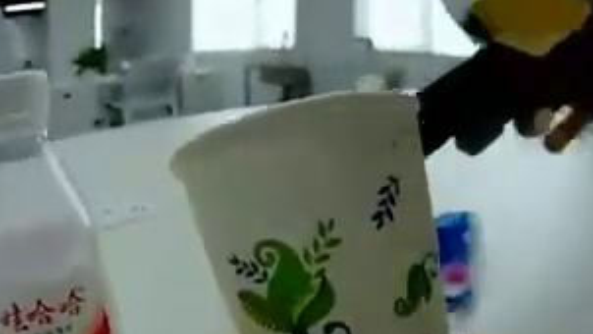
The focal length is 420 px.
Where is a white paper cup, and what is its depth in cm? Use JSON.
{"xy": [309, 195], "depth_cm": 8.2}
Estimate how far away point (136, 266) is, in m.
0.326
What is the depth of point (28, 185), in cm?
10.7
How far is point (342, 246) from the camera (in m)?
0.083
